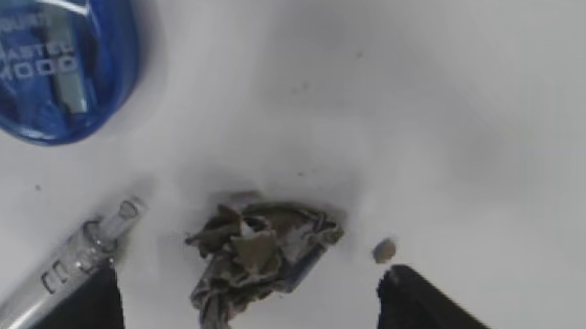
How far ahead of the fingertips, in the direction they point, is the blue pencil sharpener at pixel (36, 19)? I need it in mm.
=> About 6 millimeters.
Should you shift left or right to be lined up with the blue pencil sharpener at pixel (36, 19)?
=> Left.
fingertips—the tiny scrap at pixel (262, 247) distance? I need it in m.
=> About 0.009 meters.
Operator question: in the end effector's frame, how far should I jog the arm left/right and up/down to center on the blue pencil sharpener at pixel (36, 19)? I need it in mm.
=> Left by 41 millimeters; up by 59 millimeters.
